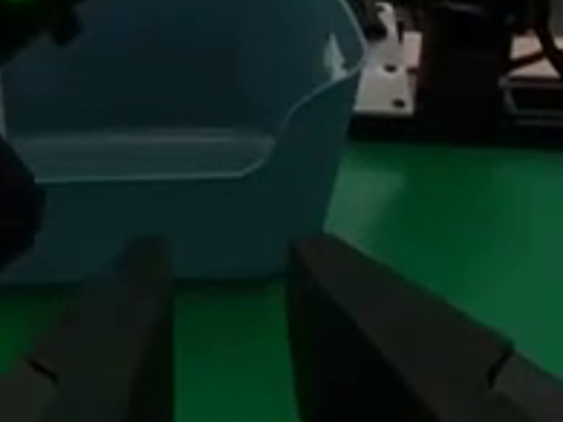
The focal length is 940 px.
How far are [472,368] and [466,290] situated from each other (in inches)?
16.98

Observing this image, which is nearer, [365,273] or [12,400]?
[12,400]

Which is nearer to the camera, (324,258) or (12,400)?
(12,400)

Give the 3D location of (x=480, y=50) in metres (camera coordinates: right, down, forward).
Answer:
(0.122, -0.101, 0.603)

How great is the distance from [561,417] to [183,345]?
0.390m

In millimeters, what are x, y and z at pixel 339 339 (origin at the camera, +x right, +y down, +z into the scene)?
(5, 11, 88)

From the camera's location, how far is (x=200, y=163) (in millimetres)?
581

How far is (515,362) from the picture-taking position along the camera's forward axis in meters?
0.077

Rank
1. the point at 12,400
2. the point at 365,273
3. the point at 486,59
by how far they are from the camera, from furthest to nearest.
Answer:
1. the point at 486,59
2. the point at 365,273
3. the point at 12,400

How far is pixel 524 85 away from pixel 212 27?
221mm

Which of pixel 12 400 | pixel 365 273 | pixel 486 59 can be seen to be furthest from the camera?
pixel 486 59

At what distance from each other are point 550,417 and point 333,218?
1.575ft

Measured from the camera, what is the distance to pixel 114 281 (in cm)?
9.1

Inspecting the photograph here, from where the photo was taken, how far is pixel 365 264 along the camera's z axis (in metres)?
0.098

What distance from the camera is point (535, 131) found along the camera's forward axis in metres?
0.623

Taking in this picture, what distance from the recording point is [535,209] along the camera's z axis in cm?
56.6

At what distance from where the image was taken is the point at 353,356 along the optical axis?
0.085m

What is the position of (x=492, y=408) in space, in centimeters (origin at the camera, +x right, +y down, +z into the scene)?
(1.4, 1.4, 7.0)

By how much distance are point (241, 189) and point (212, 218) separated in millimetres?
22

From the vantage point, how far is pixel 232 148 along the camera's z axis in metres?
0.594

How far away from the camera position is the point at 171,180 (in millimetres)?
434

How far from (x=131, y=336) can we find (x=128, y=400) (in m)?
0.011
